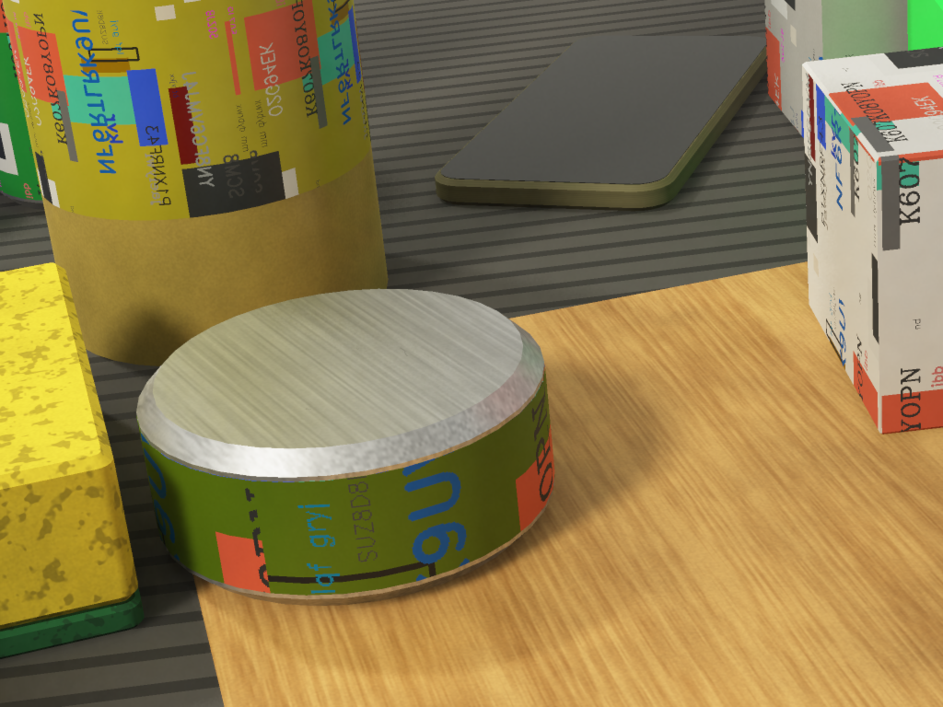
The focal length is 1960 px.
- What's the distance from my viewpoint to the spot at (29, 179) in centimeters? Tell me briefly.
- Estimated at 61.4 cm.
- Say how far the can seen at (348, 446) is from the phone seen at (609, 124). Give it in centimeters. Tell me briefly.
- About 27.0 cm.
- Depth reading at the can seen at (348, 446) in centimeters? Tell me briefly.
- Roughly 37.2 cm from the viewpoint.
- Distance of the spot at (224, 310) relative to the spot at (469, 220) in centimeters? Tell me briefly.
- Somewhere around 10.7 cm.
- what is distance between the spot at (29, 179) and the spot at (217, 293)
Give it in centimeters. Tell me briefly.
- It's about 14.9 cm.
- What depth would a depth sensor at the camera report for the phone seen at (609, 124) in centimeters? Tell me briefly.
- It's roughly 61.8 cm from the lens.
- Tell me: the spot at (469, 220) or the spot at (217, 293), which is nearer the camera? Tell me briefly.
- The spot at (217, 293) is closest.
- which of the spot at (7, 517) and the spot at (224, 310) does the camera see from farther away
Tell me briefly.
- I think the spot at (224, 310).
